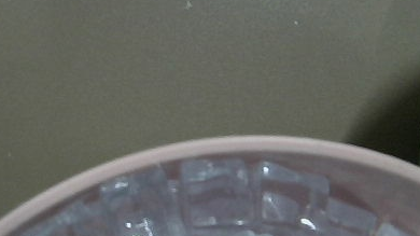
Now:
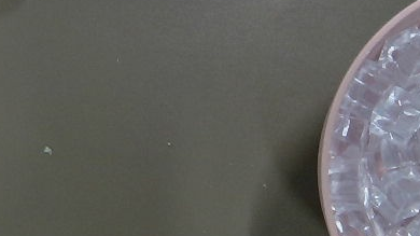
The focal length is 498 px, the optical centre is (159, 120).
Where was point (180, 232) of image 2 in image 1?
out of view
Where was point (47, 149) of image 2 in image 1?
out of view
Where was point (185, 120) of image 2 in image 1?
out of view
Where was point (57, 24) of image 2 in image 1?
out of view
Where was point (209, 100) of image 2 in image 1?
out of view
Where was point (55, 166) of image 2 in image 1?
out of view
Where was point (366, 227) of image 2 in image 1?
out of view
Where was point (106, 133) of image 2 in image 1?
out of view
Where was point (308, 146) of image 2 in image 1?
out of view
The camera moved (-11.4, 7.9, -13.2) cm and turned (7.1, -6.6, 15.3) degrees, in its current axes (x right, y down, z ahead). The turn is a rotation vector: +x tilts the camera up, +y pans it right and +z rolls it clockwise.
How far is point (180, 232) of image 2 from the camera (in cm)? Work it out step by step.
In image 1: out of view, so can't triangulate
Estimated depth ≈ 33.8 cm
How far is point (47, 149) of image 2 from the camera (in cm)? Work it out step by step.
In image 1: out of view, so can't triangulate
Estimated depth ≈ 34.8 cm
